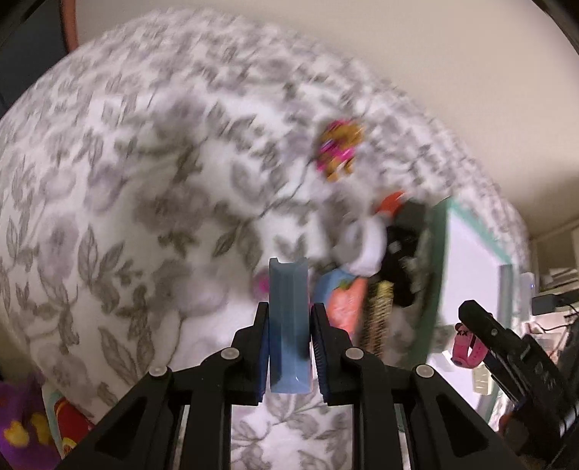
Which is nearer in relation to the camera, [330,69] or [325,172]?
[325,172]

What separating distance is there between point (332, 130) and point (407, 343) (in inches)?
9.73

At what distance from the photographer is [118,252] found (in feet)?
0.535

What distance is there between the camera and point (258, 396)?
6.2cm

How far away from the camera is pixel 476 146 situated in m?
0.395

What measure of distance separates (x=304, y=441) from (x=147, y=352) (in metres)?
0.158

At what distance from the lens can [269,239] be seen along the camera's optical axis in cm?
20.5

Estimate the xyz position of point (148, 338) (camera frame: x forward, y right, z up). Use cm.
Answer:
(14.8, -11.3, -8.0)

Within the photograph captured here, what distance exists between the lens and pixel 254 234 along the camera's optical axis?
20.3cm

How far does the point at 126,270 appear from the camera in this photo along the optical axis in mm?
161

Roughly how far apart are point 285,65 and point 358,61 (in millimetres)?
203

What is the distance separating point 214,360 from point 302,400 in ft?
0.463

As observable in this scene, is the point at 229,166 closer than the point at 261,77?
Yes

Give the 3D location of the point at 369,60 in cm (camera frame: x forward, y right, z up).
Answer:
(38.0, 17.1, 38.1)

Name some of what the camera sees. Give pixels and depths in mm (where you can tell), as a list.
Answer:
- pink band (467, 348)
- blue box (290, 327): 102 mm
- gold patterned lighter (377, 316): 189 mm
- purple printed cloth (11, 426)
- floral bed cover (137, 178): 188 mm

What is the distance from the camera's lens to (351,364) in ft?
0.223

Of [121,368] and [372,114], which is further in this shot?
[372,114]

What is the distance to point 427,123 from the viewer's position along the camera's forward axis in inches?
14.68
